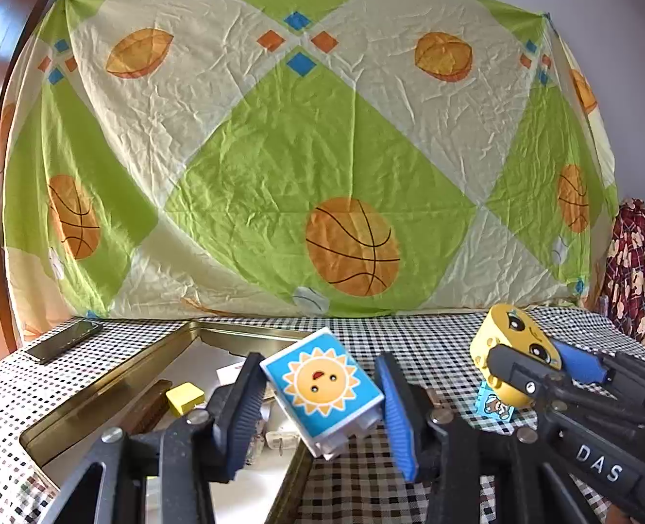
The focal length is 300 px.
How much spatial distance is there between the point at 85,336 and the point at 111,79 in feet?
1.506

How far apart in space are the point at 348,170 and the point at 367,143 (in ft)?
0.186

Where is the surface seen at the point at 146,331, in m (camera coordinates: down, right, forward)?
(0.114, -0.298, 0.431)

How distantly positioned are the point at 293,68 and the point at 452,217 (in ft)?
1.202

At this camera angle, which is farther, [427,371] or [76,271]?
[76,271]

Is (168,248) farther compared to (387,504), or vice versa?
(168,248)

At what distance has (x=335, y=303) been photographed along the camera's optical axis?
49.6cm

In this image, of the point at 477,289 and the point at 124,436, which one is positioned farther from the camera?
the point at 477,289

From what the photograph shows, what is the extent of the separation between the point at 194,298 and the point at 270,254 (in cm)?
16.0

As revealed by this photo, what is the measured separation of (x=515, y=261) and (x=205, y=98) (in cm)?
63.3

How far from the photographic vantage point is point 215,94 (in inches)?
15.75

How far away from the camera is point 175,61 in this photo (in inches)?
14.89

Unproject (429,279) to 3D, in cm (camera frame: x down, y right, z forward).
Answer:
(2.9, 18.5, 49.2)

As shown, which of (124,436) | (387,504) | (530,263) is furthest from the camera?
(530,263)

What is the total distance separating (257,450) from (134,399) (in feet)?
0.503

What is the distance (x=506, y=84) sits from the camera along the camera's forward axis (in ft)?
1.475

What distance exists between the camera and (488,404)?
0.771 ft

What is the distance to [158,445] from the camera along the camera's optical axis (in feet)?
0.211

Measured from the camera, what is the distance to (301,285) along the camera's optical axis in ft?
1.574

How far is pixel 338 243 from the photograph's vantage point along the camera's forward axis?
1.520 feet

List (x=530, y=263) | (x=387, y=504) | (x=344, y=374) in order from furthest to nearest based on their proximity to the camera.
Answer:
(x=530, y=263) > (x=387, y=504) > (x=344, y=374)

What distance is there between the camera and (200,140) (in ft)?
1.348

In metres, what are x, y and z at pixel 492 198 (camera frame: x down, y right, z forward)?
(-0.124, 0.315, 0.480)
